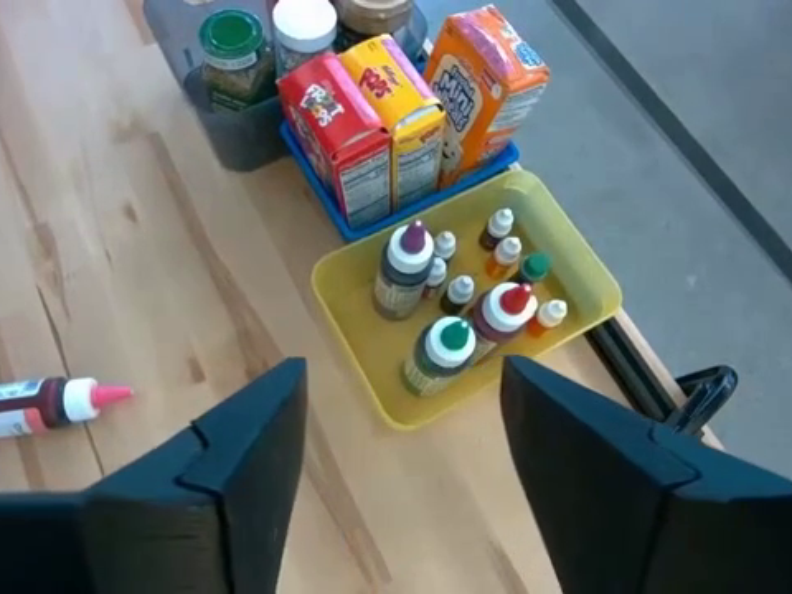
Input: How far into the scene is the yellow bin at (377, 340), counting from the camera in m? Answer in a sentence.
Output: From where the picture was taken, the yellow bin is about 0.410 m away.
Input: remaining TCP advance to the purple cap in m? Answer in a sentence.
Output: To be level with the purple cap, the gripper must still advance 0.217 m.
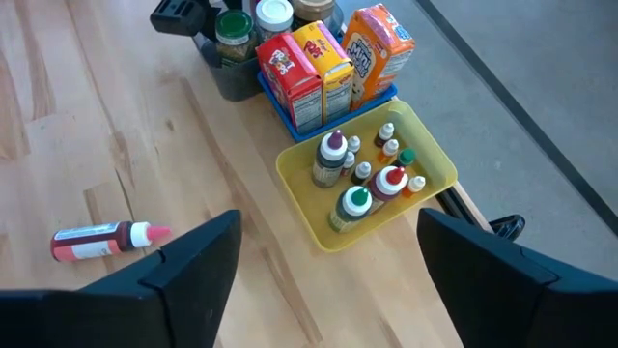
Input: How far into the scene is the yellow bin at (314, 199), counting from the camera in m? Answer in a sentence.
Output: From where the picture was taken, the yellow bin is about 0.410 m away.
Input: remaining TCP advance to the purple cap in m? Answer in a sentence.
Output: To be level with the purple cap, the gripper must still advance 0.217 m.
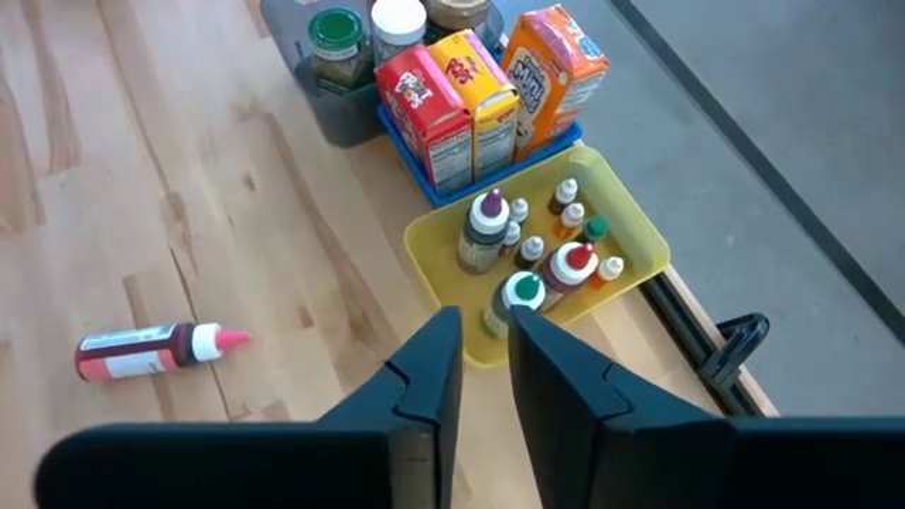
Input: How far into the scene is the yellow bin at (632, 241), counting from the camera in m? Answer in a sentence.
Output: From where the picture was taken, the yellow bin is about 0.397 m away.
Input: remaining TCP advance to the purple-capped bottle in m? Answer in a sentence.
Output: To be level with the purple-capped bottle, the gripper must still advance 0.226 m.
